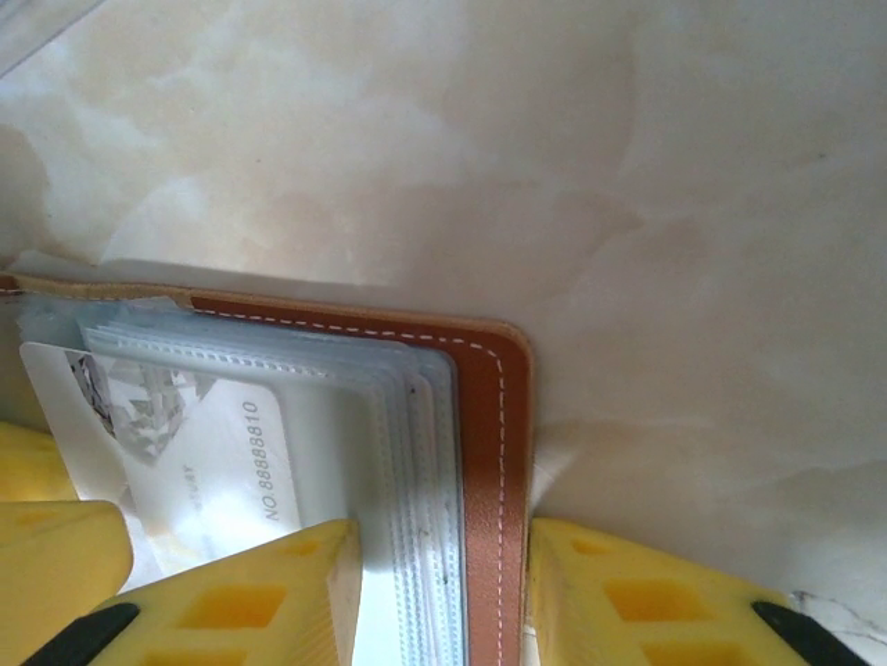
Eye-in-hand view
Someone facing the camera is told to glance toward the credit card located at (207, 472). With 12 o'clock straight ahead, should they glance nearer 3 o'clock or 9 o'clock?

3 o'clock

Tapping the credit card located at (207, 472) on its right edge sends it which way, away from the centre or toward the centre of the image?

away from the centre

